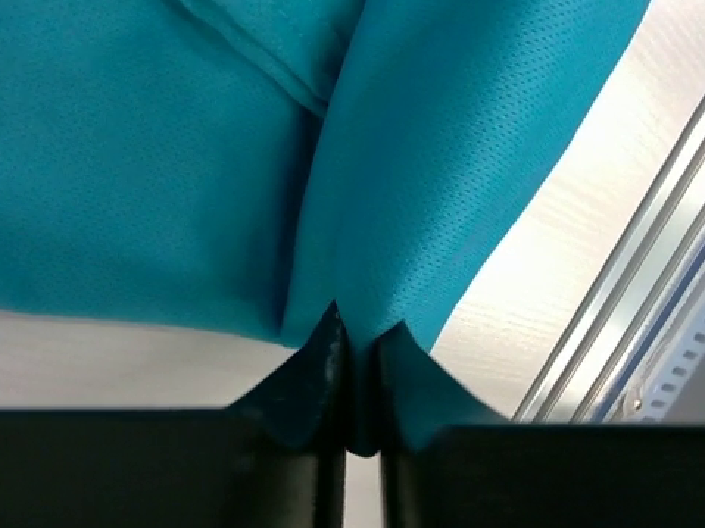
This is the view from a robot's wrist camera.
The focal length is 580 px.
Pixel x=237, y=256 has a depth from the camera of 157mm.
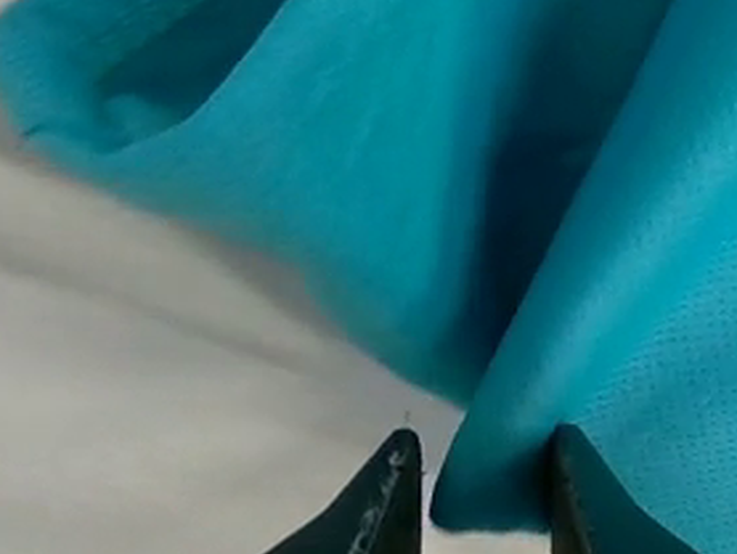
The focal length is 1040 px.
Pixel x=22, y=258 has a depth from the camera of 145mm.
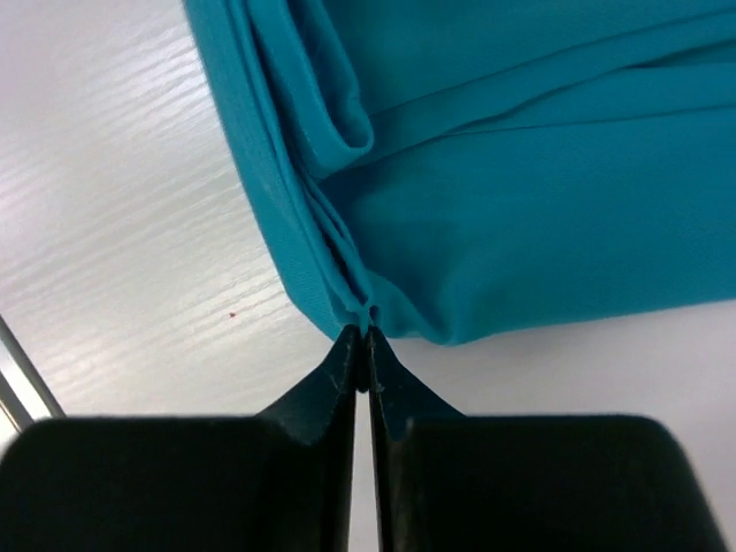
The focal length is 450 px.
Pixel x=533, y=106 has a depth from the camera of 153mm.
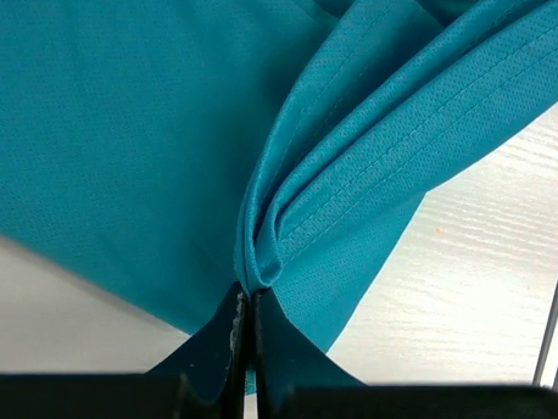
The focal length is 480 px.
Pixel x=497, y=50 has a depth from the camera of 159mm.
